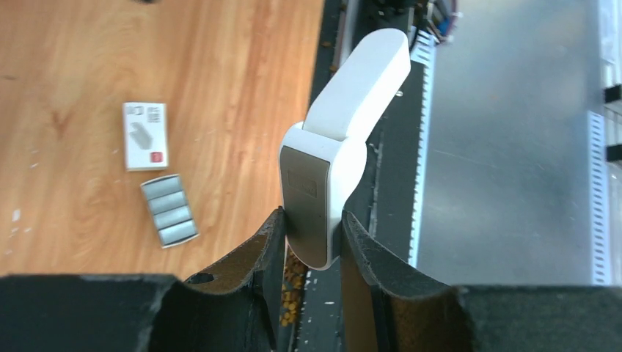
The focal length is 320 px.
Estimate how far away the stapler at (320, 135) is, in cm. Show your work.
Physical size ≈ 3.1 cm
Opposite edges: (292, 125), (366, 153)
Apparent size = √((366 − 292)² + (153 − 125)²) = 79 px
Depth = focal length × physical size ÷ apparent size = 320 × 3.1 ÷ 79 = 12.6 cm
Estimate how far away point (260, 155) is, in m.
0.31
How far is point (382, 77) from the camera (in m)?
0.12
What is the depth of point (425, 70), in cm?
40.2
